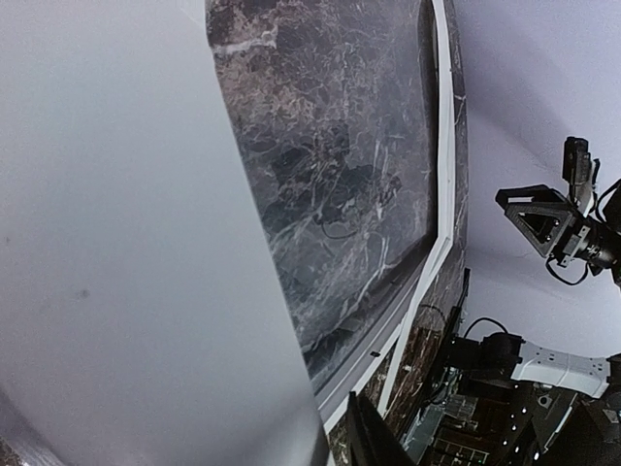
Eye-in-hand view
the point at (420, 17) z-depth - 27.3 cm
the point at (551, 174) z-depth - 50.6 cm
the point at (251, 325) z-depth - 14.5 cm
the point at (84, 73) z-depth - 7.2 cm
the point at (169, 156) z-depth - 10.1 cm
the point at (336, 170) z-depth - 18.2 cm
